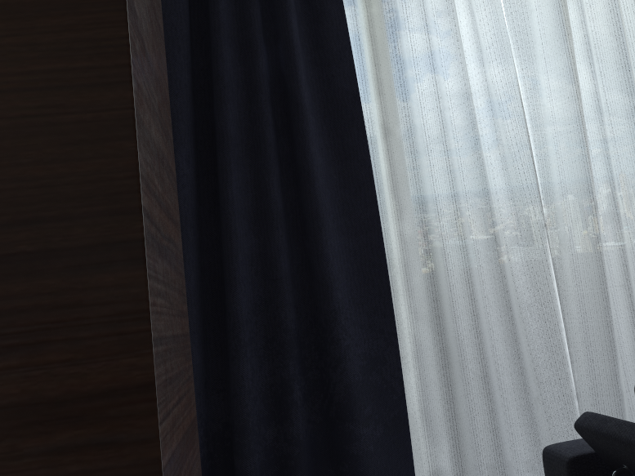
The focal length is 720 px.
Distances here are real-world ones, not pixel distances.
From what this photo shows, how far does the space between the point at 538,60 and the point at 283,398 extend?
1522 mm

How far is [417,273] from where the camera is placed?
8.20ft

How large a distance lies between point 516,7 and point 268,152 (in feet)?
3.63

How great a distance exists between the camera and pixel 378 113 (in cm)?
259

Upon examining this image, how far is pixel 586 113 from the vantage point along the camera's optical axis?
2653 millimetres

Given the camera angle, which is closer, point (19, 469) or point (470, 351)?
point (19, 469)

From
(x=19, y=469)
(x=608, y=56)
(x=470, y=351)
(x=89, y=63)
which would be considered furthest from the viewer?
(x=608, y=56)

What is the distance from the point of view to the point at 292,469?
2312 mm

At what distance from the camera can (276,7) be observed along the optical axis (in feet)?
8.15

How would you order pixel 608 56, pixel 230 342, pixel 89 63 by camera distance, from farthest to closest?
pixel 608 56, pixel 230 342, pixel 89 63

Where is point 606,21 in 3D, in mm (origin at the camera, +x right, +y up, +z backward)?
(1101, 821, -2665)

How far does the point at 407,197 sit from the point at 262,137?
1.79ft

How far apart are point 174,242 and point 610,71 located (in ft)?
7.12

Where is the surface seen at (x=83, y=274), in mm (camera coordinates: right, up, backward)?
(-232, -36, -727)

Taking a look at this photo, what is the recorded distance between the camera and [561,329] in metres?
2.51

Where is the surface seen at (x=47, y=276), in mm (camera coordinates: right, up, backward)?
(-266, -37, -724)

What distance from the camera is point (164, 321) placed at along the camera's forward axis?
33.3 inches

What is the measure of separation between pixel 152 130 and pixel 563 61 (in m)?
2.09

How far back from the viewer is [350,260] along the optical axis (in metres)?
2.42

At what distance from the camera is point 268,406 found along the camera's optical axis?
2348mm

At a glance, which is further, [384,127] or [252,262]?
[384,127]

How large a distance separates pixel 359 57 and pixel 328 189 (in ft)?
1.68
